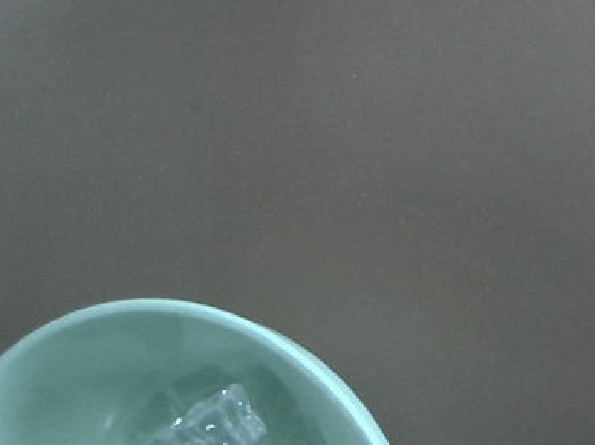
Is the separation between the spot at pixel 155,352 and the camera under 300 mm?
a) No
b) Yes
b
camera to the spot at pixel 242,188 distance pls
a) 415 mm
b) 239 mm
b
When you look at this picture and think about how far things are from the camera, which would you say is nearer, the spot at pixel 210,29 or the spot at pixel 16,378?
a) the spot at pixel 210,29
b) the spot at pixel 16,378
b
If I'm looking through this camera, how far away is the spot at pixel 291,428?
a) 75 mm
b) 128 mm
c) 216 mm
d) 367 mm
c
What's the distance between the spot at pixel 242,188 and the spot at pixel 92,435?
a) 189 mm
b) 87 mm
b
